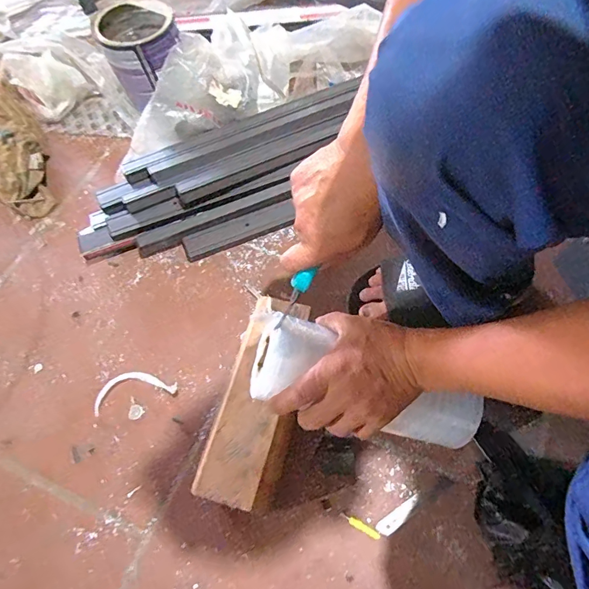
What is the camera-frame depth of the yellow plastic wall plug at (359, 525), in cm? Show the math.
Opposite edges: (343, 515), (380, 538)
True span parallel to the image plane ≈ 5.1 cm
Apparent span = √((380 - 343)² + (538 - 515)²) = 44 px
Focal length ≈ 410 px
Distance from the camera = focal length × true span / apparent span = 410 × 5.1 / 44 = 47.5 cm
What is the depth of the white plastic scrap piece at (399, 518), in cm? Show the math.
Opposite edges: (377, 531), (419, 497)
True span parallel to the image plane ≈ 6.4 cm
Apparent span = √((419 - 377)² + (531 - 497)²) = 54 px
Distance from the camera = focal length × true span / apparent span = 410 × 6.4 / 54 = 48.6 cm
